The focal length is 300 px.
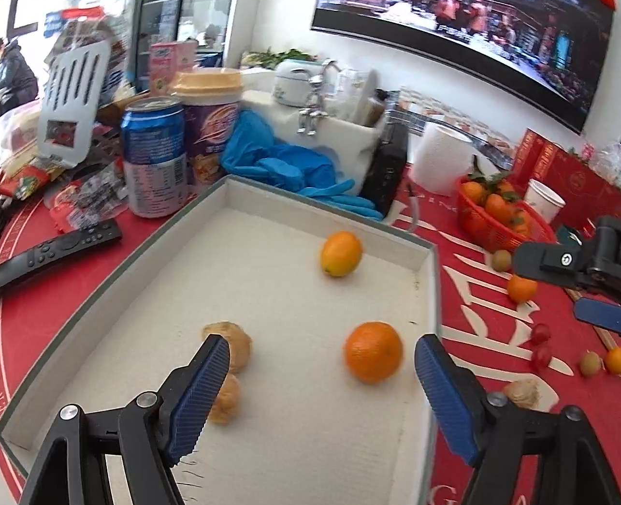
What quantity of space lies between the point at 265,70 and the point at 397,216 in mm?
251

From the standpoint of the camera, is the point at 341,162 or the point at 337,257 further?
the point at 341,162

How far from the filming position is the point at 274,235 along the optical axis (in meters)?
0.272

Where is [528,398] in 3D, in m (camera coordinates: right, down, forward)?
(0.153, 0.102, 0.148)

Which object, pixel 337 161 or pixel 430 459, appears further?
pixel 337 161

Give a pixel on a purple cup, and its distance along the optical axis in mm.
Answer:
(207,124), 261 mm

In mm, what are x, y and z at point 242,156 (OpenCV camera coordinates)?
(-72, -102, 300)

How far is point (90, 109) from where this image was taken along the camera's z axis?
0.207 m

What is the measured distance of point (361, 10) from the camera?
1.315m

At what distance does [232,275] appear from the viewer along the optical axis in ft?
0.739

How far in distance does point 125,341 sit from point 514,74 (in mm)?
2054

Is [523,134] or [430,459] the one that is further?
[523,134]

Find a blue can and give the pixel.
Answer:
[153, 155]

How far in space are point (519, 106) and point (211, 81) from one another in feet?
6.432

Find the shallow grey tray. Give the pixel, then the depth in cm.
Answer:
[86,323], 14.0 cm

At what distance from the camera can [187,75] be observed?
0.230 meters

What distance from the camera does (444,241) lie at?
333mm

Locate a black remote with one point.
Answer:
[51, 255]

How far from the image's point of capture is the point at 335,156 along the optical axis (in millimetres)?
304

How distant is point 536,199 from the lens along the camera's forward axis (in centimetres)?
37.4

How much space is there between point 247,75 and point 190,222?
8.64 inches
